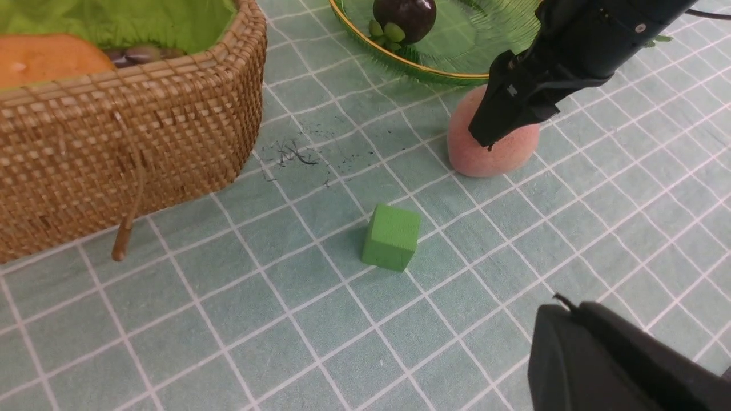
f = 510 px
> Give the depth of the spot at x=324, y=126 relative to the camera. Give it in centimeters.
Approx. 48 centimeters
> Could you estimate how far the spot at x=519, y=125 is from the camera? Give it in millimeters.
Approx. 366 millimeters
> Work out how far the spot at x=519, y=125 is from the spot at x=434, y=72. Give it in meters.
Approx. 0.16 meters
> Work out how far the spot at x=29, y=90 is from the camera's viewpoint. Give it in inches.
Approx. 10 inches
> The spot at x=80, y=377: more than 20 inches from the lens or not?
No
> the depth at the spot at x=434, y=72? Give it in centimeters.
Approx. 50 centimeters
